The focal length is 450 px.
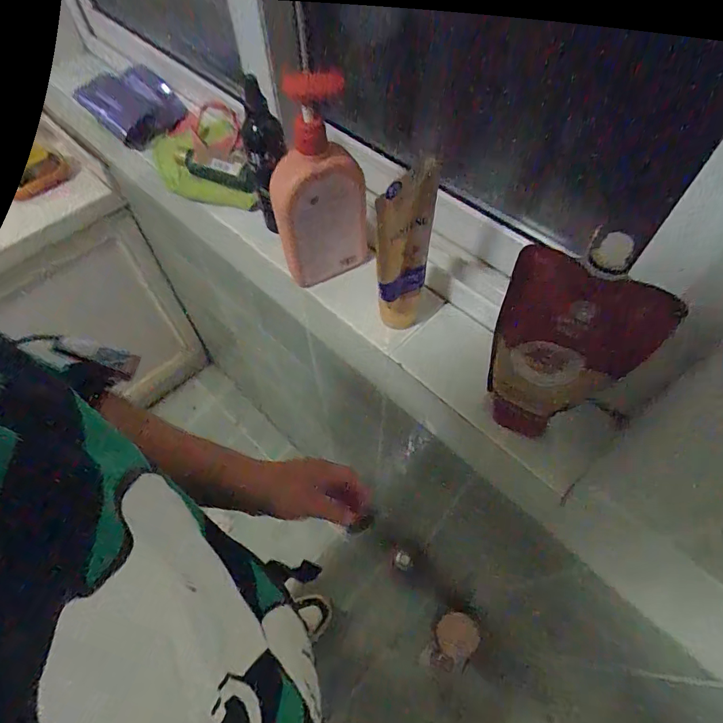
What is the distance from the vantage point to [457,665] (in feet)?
3.578

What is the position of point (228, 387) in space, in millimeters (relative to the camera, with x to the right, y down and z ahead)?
(-443, 87, 1482)

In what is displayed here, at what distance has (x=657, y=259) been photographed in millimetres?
394

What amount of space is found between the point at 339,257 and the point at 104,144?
23.21 inches

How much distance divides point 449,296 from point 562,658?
3.253 feet

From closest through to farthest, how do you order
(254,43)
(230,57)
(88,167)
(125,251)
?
(254,43), (230,57), (88,167), (125,251)

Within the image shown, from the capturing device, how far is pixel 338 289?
0.560 meters

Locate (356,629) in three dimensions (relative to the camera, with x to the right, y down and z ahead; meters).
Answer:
(-0.014, 0.698, 1.160)

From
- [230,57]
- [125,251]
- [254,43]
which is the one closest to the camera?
[254,43]

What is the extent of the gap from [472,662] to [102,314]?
1257 mm

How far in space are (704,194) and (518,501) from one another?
2.069ft

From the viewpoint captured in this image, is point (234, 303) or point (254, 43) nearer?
point (254, 43)

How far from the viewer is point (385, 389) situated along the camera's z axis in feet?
2.020

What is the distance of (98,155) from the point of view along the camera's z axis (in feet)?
2.854

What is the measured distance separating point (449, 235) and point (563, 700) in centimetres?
109.4

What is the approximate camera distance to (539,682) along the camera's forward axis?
104.2cm

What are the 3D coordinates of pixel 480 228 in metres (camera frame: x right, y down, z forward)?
(0.134, -0.150, 0.503)

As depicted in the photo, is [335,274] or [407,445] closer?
[335,274]

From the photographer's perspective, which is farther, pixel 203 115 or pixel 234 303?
pixel 234 303

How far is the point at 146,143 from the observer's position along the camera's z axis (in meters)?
0.671

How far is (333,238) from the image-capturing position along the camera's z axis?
0.513 m

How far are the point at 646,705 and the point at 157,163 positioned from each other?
140.4 cm

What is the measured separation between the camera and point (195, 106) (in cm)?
67.0
